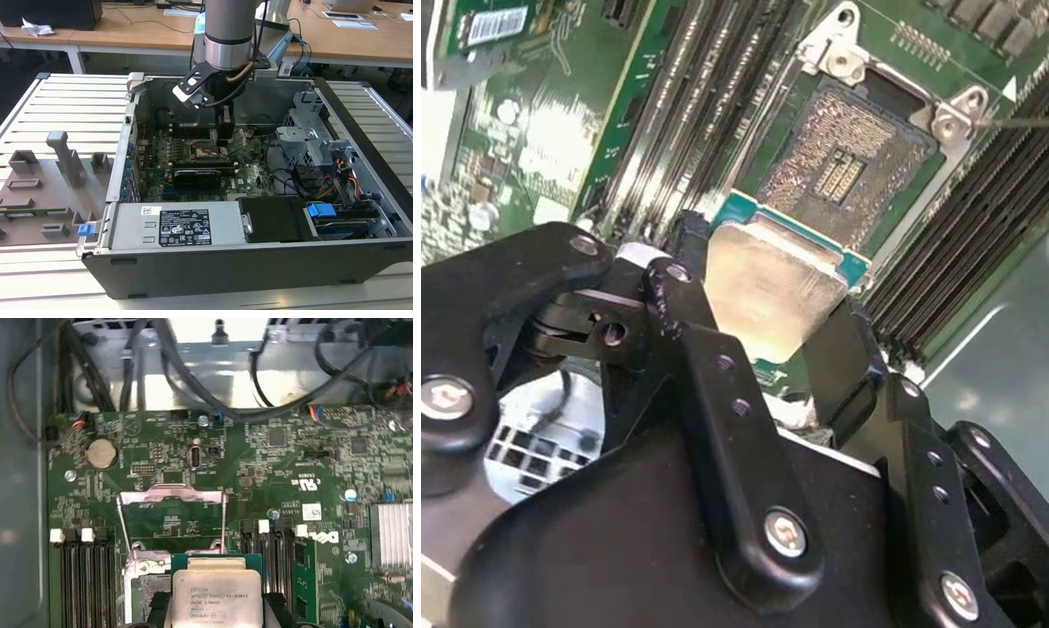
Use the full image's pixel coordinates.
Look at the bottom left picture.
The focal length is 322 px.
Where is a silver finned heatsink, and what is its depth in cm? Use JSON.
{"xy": [406, 532], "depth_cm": 21.4}
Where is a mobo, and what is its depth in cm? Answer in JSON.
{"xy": [309, 453], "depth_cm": 22.1}
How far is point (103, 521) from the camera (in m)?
0.224
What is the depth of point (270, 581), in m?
0.220
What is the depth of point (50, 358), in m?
0.236
